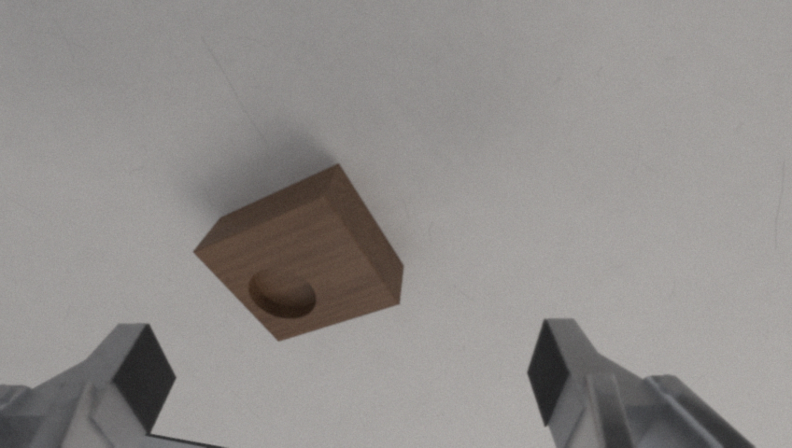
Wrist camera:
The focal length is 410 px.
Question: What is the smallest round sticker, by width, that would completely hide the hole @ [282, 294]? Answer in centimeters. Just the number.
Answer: 3

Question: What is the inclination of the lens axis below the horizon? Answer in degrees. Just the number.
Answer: 55

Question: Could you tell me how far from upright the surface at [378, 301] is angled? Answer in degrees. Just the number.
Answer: 90

